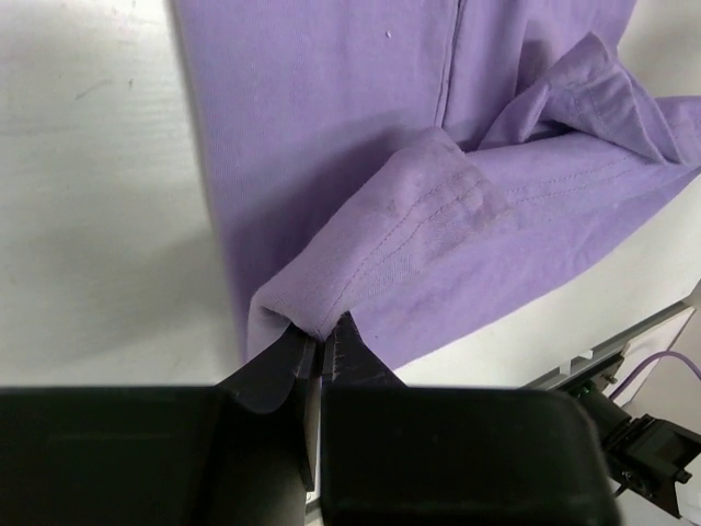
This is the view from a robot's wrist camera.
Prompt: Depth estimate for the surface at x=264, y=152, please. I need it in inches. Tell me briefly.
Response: 6.2 inches from the camera.

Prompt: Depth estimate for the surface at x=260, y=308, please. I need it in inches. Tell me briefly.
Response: 4.9 inches from the camera.

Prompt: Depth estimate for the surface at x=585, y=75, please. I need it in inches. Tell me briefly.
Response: 7.3 inches from the camera.

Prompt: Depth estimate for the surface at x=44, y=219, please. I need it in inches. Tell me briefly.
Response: 5.2 inches from the camera.

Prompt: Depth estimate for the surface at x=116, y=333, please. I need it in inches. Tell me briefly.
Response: 6.6 inches from the camera.

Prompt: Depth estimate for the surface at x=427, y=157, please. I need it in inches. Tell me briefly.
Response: 6.3 inches from the camera.

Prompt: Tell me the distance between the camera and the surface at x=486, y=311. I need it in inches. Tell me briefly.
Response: 11.3 inches, roughly.

